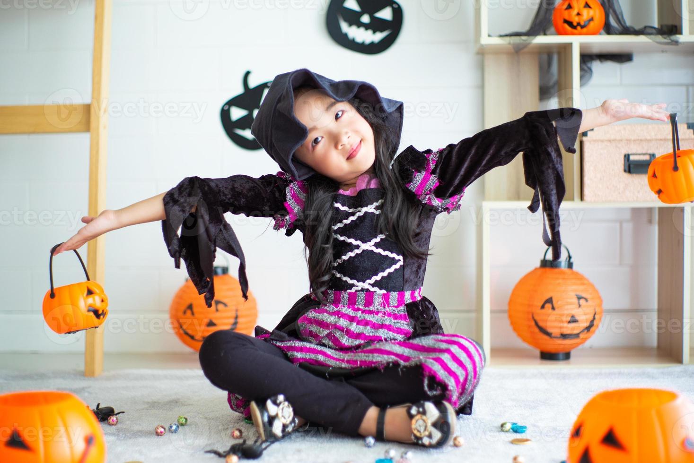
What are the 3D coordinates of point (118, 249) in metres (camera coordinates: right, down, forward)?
(-0.76, 0.06, 2.11)

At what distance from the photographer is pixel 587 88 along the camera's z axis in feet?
6.60

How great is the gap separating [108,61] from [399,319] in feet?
3.79

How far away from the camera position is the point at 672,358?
1862 millimetres

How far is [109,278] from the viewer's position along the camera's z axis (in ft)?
6.96

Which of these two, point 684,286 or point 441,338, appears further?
point 684,286

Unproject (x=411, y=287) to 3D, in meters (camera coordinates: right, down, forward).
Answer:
(0.14, 0.12, 1.33)

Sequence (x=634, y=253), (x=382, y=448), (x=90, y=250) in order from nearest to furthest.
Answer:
(x=382, y=448) < (x=90, y=250) < (x=634, y=253)

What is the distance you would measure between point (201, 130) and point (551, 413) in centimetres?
139

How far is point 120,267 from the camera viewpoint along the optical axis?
2.12 metres

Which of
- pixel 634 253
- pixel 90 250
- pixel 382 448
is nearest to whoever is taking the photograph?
pixel 382 448

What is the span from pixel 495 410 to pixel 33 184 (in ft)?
5.42

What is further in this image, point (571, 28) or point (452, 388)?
point (571, 28)

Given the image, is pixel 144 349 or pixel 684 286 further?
pixel 144 349

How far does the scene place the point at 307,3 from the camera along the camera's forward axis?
205 cm

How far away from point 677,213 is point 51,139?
6.49 feet

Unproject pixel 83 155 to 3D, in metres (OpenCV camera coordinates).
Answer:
(-0.88, -0.25, 2.10)

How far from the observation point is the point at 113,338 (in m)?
2.11

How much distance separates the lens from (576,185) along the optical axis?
71.5 inches

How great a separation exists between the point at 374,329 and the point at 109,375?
875 millimetres

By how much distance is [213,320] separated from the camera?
6.10 ft

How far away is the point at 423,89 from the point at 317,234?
3.02ft

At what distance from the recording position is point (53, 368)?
6.03ft
